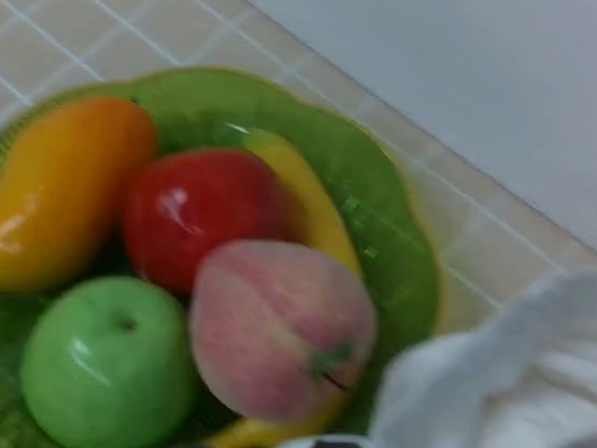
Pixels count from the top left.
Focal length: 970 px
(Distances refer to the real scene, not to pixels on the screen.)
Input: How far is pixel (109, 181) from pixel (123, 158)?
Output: 13 mm
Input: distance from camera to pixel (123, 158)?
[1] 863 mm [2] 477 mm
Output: [2]
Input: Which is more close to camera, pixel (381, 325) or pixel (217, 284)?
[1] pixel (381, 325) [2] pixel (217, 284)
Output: [2]
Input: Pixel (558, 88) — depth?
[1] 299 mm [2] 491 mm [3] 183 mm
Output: [2]
